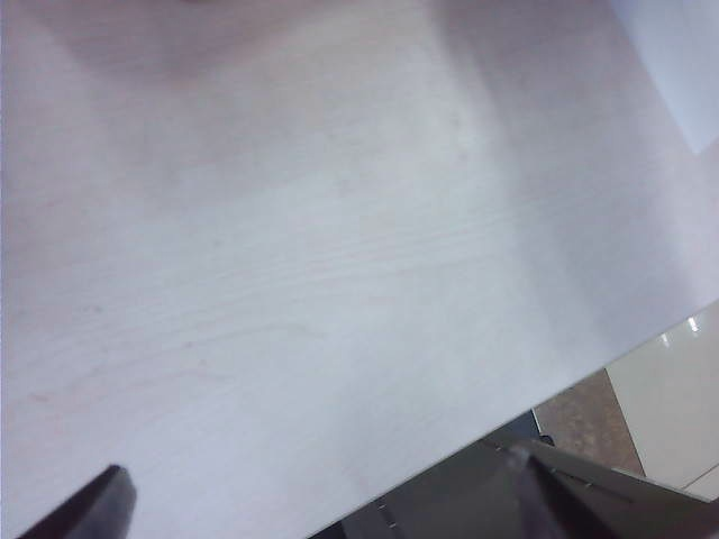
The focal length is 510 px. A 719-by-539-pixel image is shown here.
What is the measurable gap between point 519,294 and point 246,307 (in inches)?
5.52

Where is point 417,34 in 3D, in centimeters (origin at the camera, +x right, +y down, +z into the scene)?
(2.4, -11.7, 25.4)

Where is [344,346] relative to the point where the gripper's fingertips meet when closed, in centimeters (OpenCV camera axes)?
(-0.3, -0.2, 14.7)

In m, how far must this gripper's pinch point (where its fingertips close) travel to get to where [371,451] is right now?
0.159

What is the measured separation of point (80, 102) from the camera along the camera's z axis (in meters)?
0.212

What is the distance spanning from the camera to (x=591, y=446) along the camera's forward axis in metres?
1.153

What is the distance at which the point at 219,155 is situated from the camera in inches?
8.94

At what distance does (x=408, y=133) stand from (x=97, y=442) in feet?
0.644

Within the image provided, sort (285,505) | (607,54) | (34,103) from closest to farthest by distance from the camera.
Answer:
(34,103) → (285,505) → (607,54)

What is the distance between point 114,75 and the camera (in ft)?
0.706

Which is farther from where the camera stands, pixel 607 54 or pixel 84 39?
pixel 607 54

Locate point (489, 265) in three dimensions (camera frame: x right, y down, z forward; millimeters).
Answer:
(62, -3, 264)

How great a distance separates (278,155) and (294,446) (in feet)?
0.440

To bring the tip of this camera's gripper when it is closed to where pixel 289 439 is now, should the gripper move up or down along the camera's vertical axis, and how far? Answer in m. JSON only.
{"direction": "down", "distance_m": 0.040}

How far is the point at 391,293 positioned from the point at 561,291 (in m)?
0.096

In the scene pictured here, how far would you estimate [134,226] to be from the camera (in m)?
0.217

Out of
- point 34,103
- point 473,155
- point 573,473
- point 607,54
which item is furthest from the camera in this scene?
point 573,473

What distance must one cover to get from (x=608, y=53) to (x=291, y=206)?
0.199 m

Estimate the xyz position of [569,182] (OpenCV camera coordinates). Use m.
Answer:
(0.109, -0.048, 0.278)

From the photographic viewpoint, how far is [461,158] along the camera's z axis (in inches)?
10.25

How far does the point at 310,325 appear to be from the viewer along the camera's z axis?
0.238 meters

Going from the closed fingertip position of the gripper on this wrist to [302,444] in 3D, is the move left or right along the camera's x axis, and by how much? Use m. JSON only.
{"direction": "left", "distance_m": 0.021}

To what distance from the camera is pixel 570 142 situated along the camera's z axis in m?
0.279

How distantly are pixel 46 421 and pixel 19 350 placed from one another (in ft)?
0.101

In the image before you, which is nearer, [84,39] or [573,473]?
[84,39]

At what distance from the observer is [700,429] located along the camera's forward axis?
4.087ft

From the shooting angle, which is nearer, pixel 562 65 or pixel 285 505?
pixel 285 505
